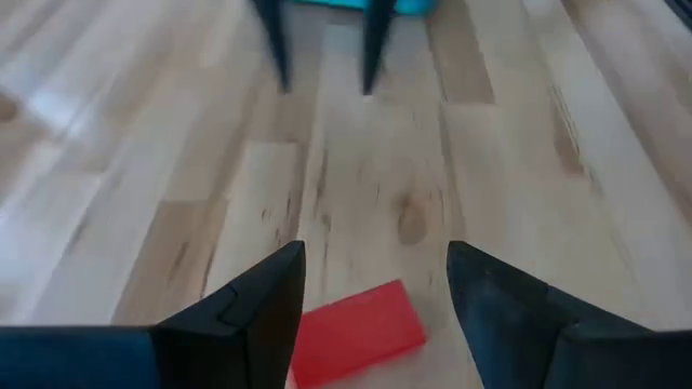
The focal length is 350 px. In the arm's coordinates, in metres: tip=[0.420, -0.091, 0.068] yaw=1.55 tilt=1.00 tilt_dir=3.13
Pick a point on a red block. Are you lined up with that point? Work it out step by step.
Red block: pixel (359, 331)
Where the gripper would land, going straight down: (373, 325)
Offset right in the picture ~ -0.007 m
Offset up in the picture ~ -0.002 m
Picture right, in the arm's axes = (cos(yaw), sin(yaw)) = (cos(1.55), sin(1.55)) = (0.021, 1.000)
Picture up, in the arm's axes = (-sin(yaw), cos(yaw)) = (-1.000, 0.021)
Move = offset right * picture right + offset up * picture up = -0.007 * (0.021, 1.000) + (-0.002) * (-1.000, 0.021) = (0.002, -0.007) m
Goal = tip + move = (0.420, -0.091) + (0.002, -0.007) = (0.422, -0.098) m
Length of the move = sqrt(0.002**2 + (-0.007)**2) = 0.007 m
Lined up (within 0.02 m)? 0.007 < 0.02, so yes
